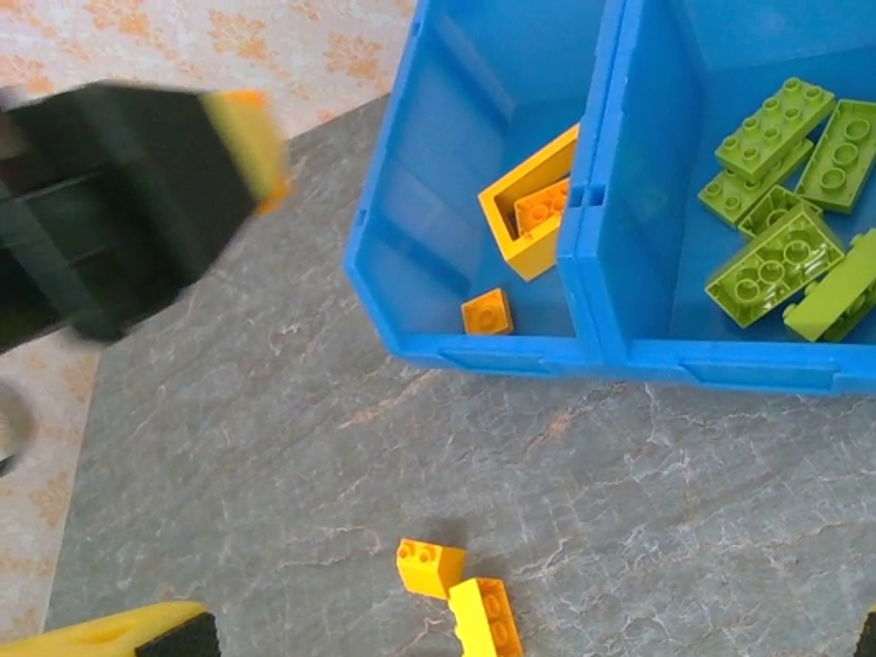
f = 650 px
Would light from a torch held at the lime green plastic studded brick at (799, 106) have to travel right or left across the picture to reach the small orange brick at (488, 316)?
Left
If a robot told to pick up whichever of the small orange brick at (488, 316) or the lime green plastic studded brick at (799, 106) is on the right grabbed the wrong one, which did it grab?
The small orange brick
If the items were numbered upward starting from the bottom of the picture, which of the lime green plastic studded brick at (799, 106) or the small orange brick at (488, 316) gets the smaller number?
The small orange brick
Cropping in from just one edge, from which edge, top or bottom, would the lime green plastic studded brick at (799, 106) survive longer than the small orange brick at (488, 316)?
Bottom
